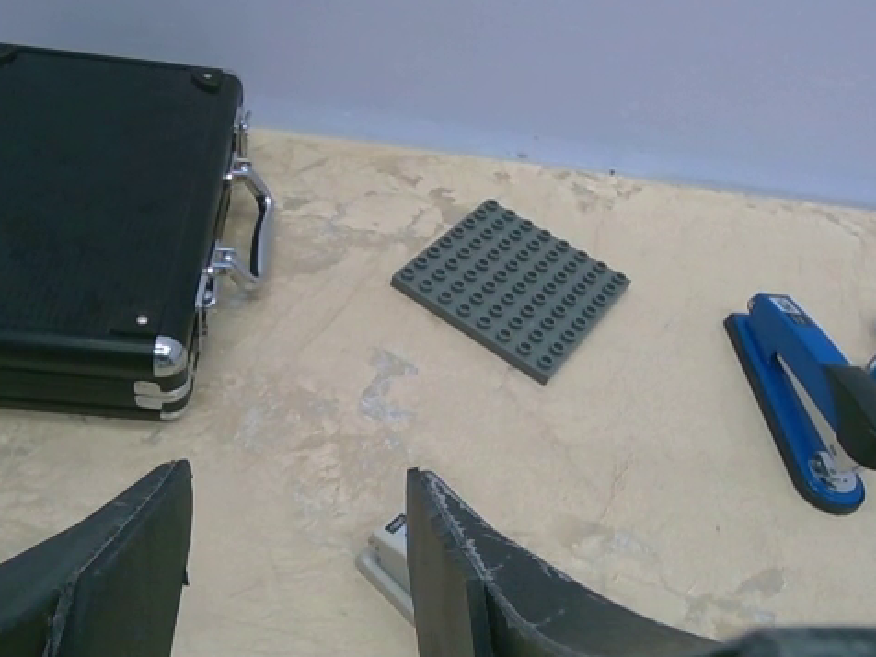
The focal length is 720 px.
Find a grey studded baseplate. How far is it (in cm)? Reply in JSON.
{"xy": [507, 282], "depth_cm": 50.9}
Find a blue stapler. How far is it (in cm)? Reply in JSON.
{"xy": [834, 424], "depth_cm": 41.3}
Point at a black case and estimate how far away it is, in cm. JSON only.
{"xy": [34, 260], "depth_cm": 40.0}
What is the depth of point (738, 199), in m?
0.62
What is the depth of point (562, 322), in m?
0.49
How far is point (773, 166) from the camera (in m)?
0.63
